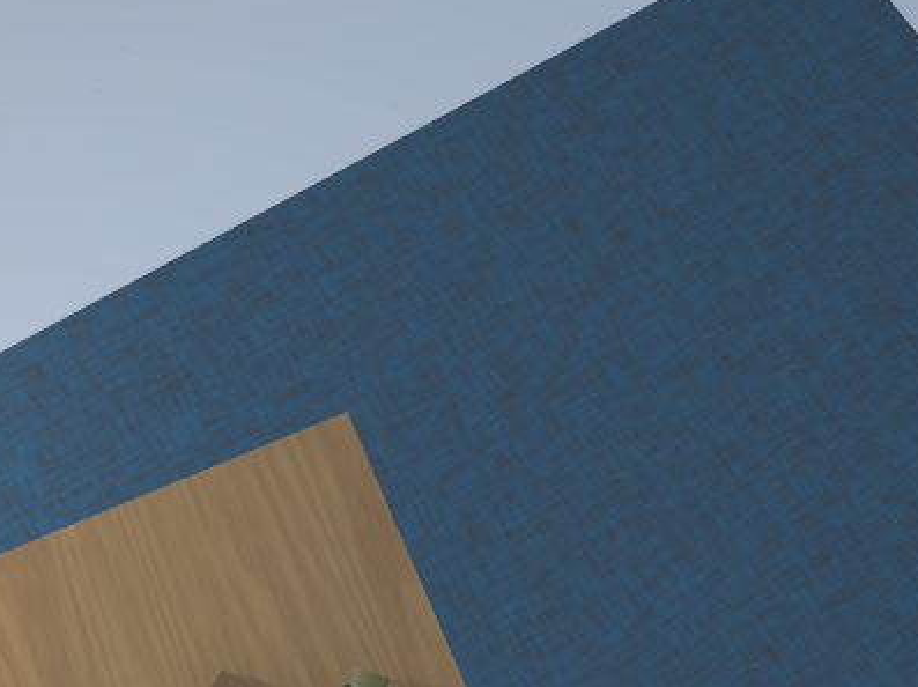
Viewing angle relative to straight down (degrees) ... 21
